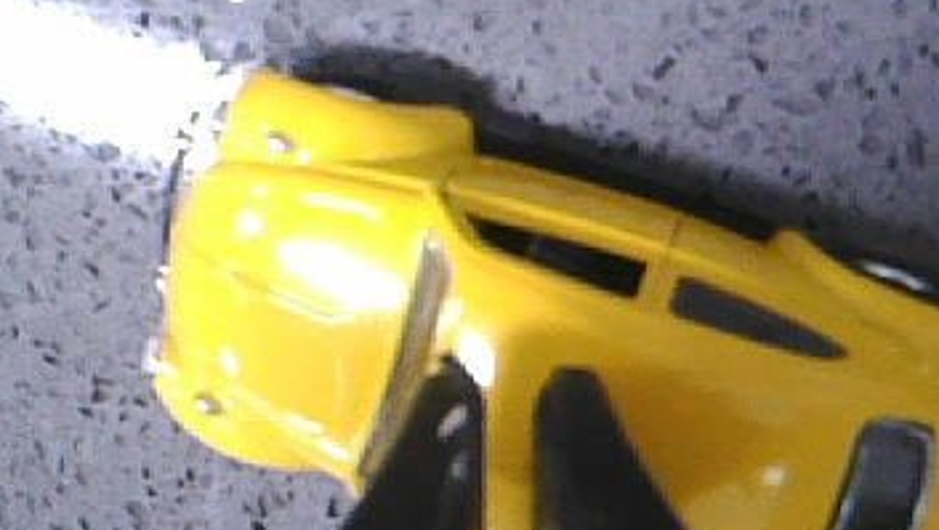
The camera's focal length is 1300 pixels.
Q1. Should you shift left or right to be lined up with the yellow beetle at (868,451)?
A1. Right

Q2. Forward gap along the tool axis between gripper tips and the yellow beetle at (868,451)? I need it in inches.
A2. 0.4 inches

